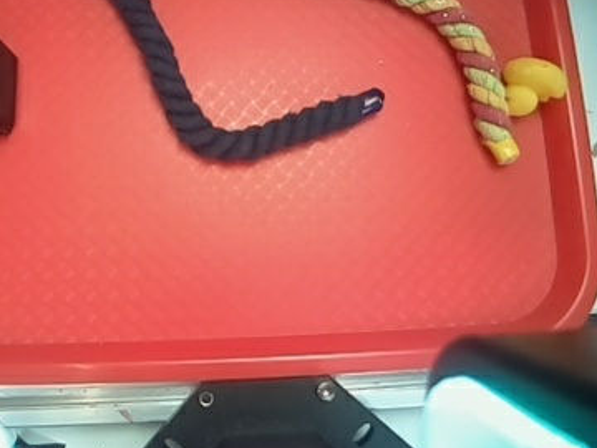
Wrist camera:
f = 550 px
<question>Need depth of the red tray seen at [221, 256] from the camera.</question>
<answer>about 30.0 centimeters</answer>
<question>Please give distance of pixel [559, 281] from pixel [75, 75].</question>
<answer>about 29.7 centimeters</answer>
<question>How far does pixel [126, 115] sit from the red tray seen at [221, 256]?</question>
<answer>about 9.5 centimeters</answer>
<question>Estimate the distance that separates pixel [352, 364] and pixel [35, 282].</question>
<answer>about 17.6 centimeters</answer>
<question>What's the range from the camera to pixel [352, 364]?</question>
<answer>about 29.6 centimeters</answer>
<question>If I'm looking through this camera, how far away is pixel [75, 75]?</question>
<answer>about 29.3 centimeters</answer>
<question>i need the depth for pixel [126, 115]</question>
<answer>about 29.6 centimeters</answer>
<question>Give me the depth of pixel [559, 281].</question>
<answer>about 32.3 centimeters</answer>
